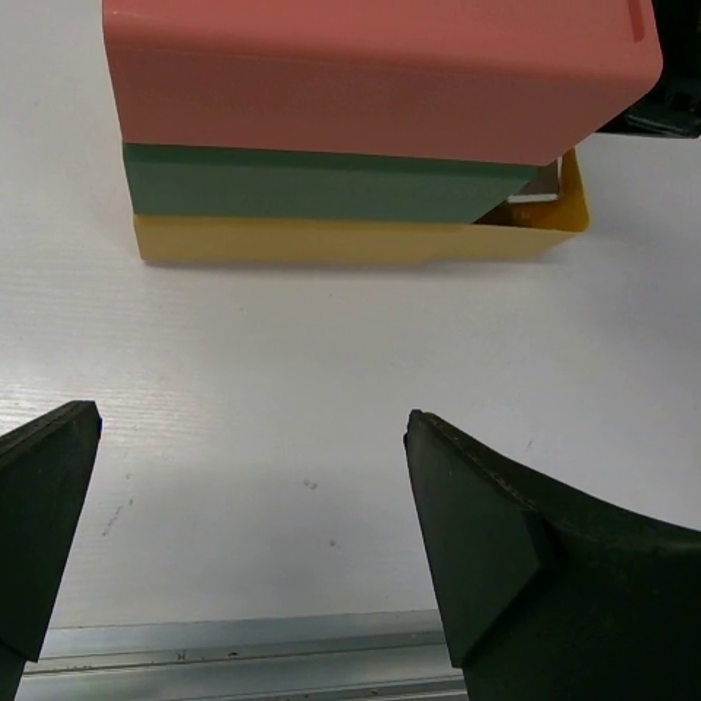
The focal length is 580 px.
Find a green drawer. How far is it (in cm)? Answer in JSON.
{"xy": [192, 181], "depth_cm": 26.3}
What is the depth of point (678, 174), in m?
0.474
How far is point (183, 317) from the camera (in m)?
0.383
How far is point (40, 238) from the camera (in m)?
0.376
